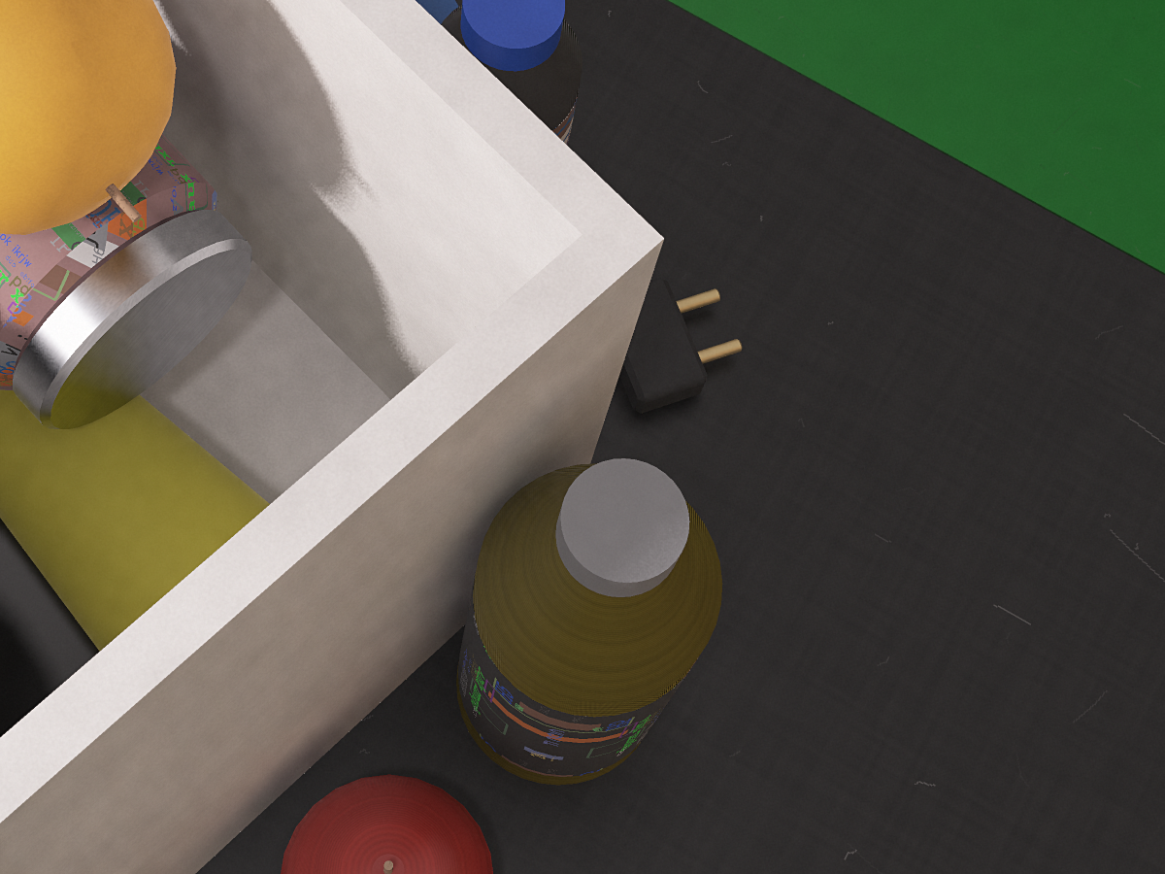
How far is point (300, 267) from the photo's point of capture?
0.625 metres

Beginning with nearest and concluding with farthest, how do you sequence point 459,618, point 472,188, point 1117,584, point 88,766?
point 88,766, point 472,188, point 459,618, point 1117,584

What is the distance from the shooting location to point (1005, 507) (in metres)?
0.664

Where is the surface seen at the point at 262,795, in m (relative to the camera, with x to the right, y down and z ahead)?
(-0.093, 0.104, 0.586)

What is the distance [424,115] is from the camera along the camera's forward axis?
0.460 metres

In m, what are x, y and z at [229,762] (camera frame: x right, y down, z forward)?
(-0.090, 0.083, 0.511)

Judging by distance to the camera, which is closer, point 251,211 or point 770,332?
point 251,211

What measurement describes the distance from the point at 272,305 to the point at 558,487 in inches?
7.43

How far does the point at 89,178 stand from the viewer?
0.468 metres

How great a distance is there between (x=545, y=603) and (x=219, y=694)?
0.085 m

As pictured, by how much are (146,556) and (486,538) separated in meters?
0.105

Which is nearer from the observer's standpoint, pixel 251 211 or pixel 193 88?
pixel 193 88

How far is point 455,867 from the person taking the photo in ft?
1.827

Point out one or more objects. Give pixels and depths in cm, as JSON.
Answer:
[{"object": "plug", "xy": [667, 351], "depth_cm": 65.4}]

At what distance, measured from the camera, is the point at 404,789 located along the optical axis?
0.567 m

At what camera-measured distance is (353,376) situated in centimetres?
65.3

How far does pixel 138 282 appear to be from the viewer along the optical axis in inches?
20.25

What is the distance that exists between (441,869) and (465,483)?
0.135 m
